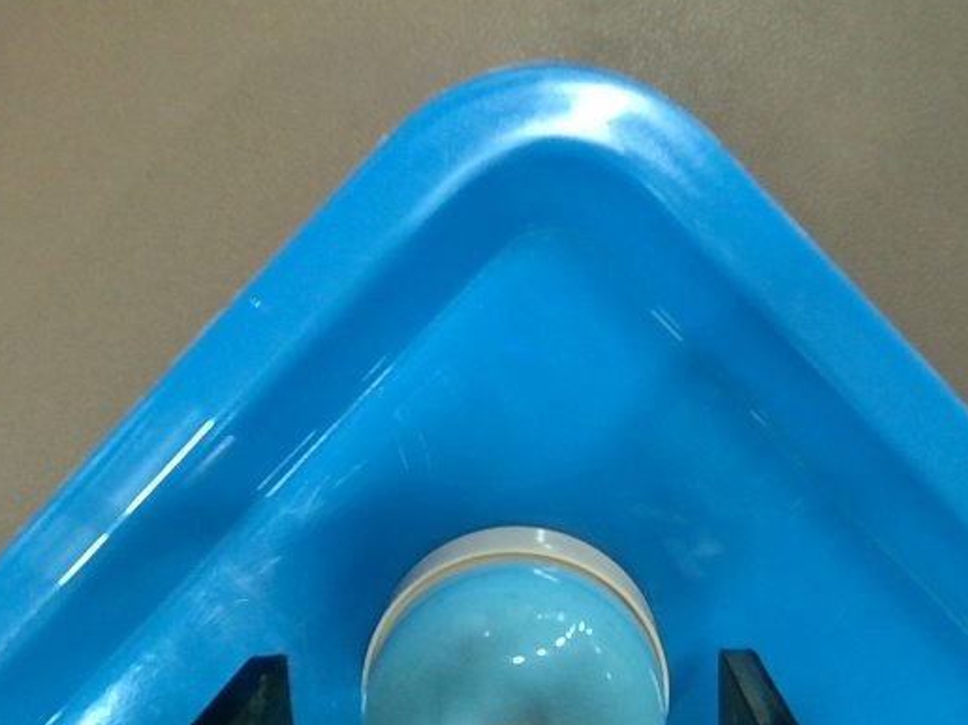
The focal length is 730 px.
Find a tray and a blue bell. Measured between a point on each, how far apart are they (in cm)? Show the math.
Tray: pixel (568, 124), depth ≈ 11.6 cm
Blue bell: pixel (514, 707), depth ≈ 11.9 cm
Difference across the image ≈ 9.5 cm
Depth difference = 11.9 - 11.6 = 0.3 cm
Total distance = √(difference across the image² + depth difference²) = √(9.5² + 0.3²) = 9.5 cm
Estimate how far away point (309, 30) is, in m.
0.146
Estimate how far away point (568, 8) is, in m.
0.146
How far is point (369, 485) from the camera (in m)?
0.151
